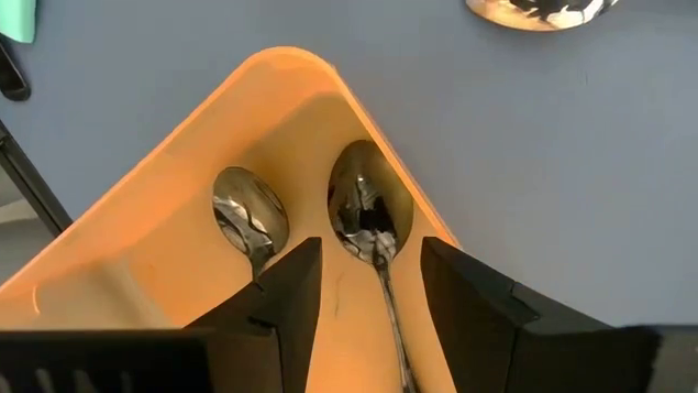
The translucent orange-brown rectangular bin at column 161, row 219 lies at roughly 19.6 cm from the camera.
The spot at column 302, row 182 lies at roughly 17.4 cm from the camera.
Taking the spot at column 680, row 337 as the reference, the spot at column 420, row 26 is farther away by 11.4 cm.
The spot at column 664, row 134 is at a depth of 14.4 cm.
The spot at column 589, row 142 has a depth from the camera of 14.9 cm.
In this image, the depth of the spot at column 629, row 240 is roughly 15.7 cm.
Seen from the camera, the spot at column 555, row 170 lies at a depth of 15.4 cm.
